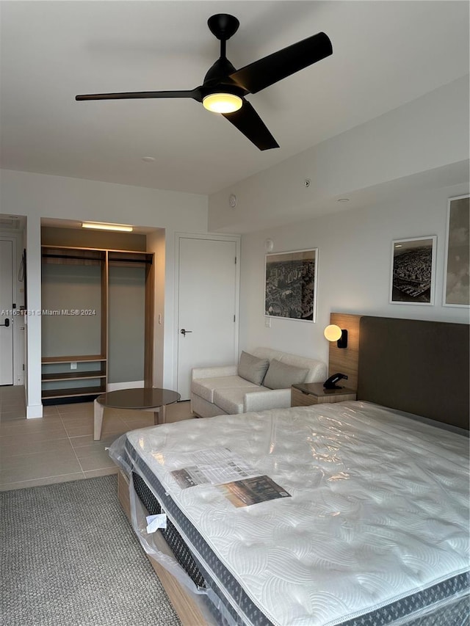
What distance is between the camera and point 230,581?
1.39m

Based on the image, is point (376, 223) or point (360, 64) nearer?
point (360, 64)

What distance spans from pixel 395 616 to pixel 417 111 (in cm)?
264

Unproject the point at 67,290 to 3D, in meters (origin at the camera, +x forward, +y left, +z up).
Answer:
(5.72, 2.30, 0.31)

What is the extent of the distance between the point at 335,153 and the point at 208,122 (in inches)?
40.0

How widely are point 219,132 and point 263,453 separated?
7.83ft

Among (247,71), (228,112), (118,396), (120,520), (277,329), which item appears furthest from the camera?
(277,329)

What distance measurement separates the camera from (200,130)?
10.6 feet

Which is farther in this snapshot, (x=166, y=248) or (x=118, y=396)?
(x=166, y=248)

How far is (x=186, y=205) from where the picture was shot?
17.6ft

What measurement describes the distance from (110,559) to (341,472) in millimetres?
1360

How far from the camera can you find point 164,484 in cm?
201

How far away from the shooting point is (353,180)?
121 inches

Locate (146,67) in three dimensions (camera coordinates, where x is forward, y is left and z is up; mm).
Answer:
(2369, 503, 1395)

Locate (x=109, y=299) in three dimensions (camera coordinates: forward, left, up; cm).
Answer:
(593, 178, 20)

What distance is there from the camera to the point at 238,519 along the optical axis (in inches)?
65.7

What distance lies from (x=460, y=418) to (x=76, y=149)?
374 cm

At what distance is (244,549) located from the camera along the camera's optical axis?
1.49m

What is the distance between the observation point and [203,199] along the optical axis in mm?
5461

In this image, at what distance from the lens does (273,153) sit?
3.74 metres

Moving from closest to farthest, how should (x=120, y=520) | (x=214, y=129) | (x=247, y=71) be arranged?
(x=247, y=71) < (x=120, y=520) < (x=214, y=129)

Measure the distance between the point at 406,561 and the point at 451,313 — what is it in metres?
1.90

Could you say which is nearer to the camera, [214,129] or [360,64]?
[360,64]
